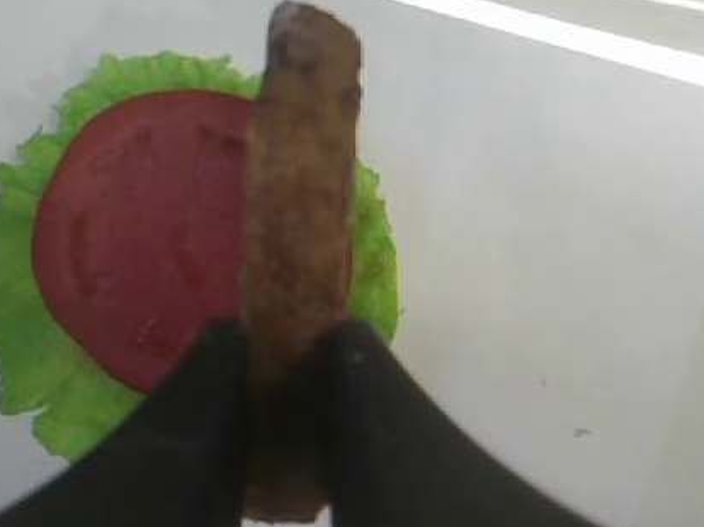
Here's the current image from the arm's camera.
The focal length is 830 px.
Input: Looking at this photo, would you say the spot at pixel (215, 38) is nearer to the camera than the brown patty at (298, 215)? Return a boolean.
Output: False
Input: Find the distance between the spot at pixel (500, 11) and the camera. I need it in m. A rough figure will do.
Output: 0.23
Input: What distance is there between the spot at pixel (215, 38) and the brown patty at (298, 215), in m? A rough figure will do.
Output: 0.15
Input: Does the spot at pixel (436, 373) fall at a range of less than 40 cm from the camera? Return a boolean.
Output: True
